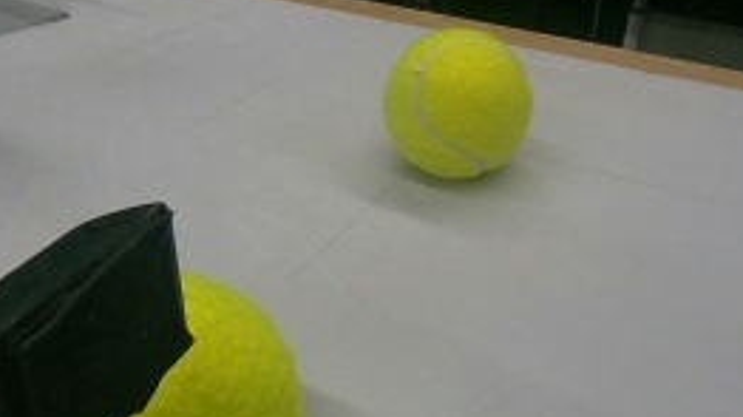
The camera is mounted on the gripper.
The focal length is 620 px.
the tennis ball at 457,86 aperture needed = 6 centimetres
